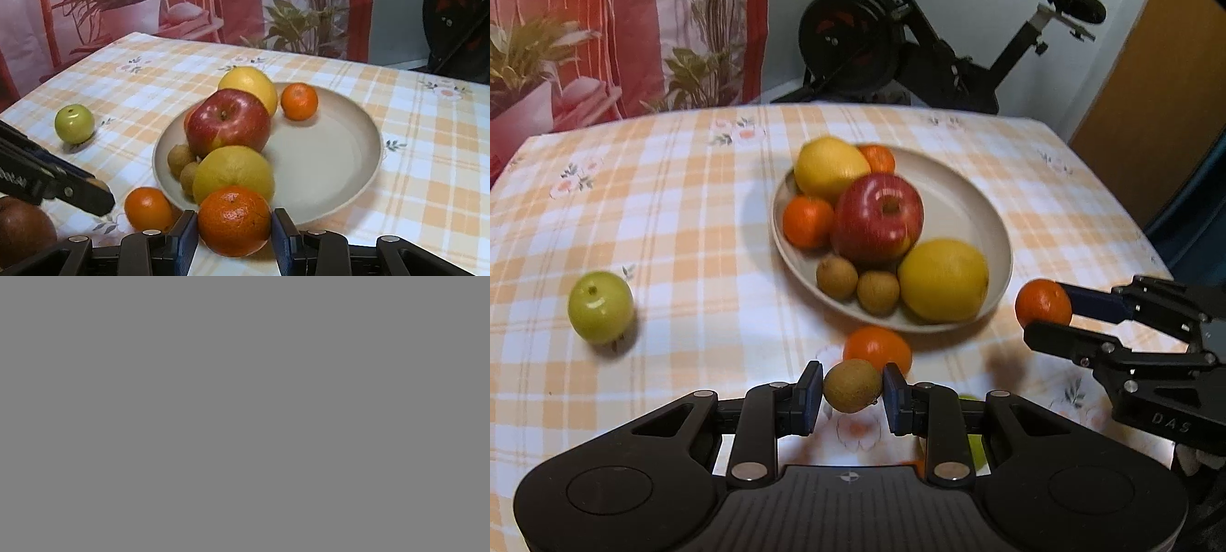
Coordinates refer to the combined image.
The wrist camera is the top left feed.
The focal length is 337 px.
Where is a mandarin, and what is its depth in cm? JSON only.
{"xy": [234, 220], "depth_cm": 13.1}
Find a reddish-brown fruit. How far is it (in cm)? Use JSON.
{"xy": [20, 231], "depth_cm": 20.0}
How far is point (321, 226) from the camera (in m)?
0.23
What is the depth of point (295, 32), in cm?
89.8
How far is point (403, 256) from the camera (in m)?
0.08
